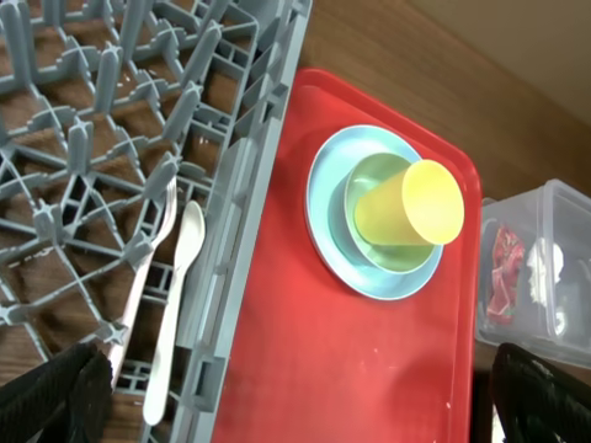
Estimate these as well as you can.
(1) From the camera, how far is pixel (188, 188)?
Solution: Approximately 32.1 cm.
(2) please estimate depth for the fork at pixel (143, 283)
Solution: It's 27.7 cm away.
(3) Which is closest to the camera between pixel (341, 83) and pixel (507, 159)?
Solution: I'd say pixel (341, 83).
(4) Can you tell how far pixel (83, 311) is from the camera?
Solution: Pixel (83, 311) sits about 28.5 cm away.
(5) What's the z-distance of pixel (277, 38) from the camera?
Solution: Looks like 32.7 cm.
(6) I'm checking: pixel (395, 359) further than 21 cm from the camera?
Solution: Yes
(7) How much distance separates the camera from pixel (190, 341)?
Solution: Pixel (190, 341) sits about 26.2 cm away.
